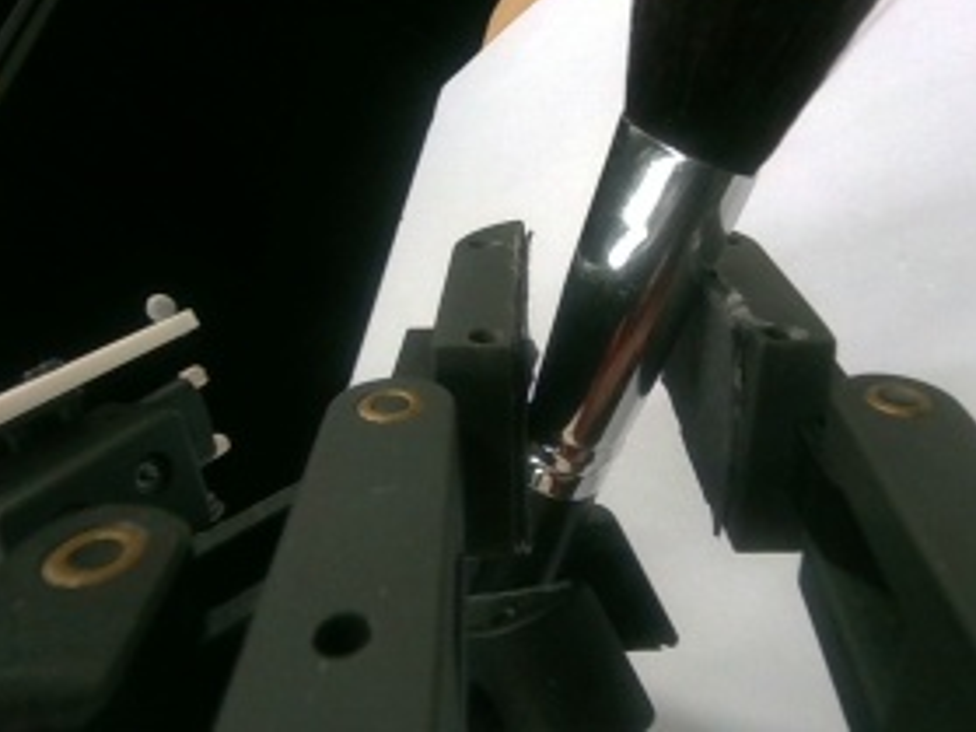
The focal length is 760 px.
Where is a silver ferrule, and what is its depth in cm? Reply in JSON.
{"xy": [666, 201], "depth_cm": 8.4}
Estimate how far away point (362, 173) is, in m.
1.180
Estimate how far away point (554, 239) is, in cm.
36.1
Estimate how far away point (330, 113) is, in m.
1.176
